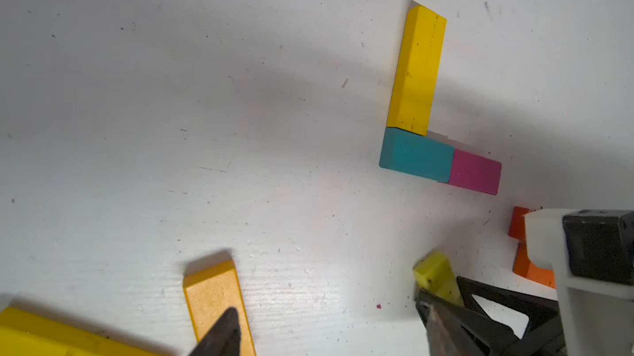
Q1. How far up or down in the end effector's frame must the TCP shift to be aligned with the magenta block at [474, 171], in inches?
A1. Go 1.6 inches down.

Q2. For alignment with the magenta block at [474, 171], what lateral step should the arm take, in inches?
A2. Should be 4.8 inches to the right.

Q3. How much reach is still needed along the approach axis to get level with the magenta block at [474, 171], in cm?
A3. Roughly 15.5 centimetres.

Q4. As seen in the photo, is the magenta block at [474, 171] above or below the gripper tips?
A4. In the photo, the magenta block at [474, 171] is above the gripper tips.

